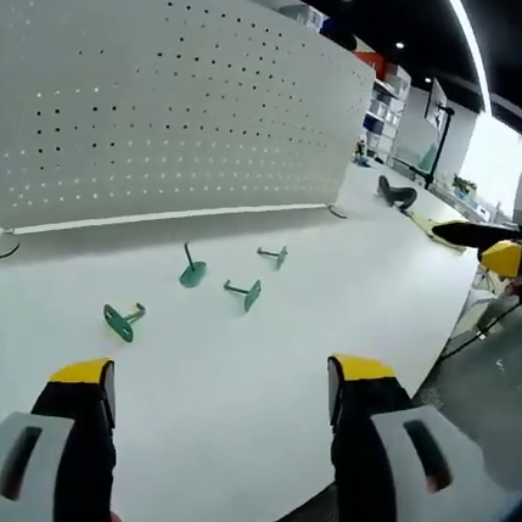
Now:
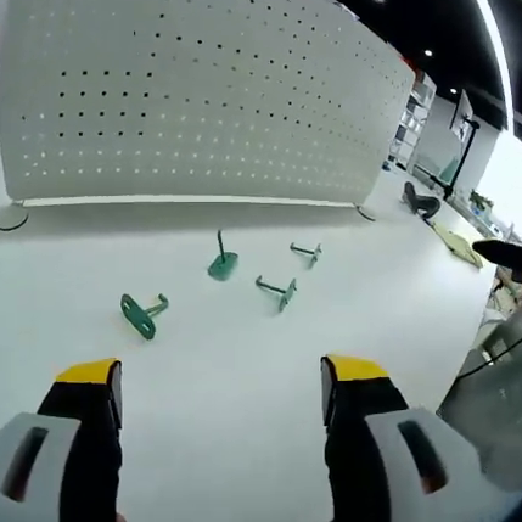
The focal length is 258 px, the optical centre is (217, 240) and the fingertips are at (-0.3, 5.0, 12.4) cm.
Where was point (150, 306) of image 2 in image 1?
[129, 314]
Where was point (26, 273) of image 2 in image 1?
[20, 294]
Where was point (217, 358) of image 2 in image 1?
[189, 355]
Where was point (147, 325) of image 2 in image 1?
[127, 330]
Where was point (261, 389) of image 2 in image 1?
[232, 382]
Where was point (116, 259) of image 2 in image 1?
[97, 276]
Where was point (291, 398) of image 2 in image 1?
[265, 392]
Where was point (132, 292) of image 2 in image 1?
[112, 303]
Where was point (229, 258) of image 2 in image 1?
[198, 267]
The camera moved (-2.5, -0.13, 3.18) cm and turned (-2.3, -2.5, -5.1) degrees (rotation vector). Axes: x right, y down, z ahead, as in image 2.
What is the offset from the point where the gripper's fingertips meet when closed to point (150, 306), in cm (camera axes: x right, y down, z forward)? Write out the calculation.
Same point in image 1: (129, 314)
Lens distortion: too large to triangulate
Depth ≈ 22.6 cm
Right of the camera ≈ -6.1 cm
Down from the camera ≈ 6.0 cm
From the fingertips = (right, down, depth) - fingertips = (-6.1, 6.0, 22.6) - (-0.3, 5.0, 12.4) = (-5.8, 1.0, 10.2) cm
Would the fingertips close on that exact spot? no
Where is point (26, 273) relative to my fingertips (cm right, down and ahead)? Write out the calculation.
Same point in image 1: (20, 294)
Lens distortion: too large to triangulate
Depth ≈ 21.0 cm
Right of the camera ≈ -19.7 cm
Down from the camera ≈ 3.3 cm
From the fingertips = (right, down, depth) - fingertips = (-19.7, 3.3, 21.0) - (-0.3, 5.0, 12.4) = (-19.4, -1.7, 8.6) cm
Would the fingertips close on that exact spot? no
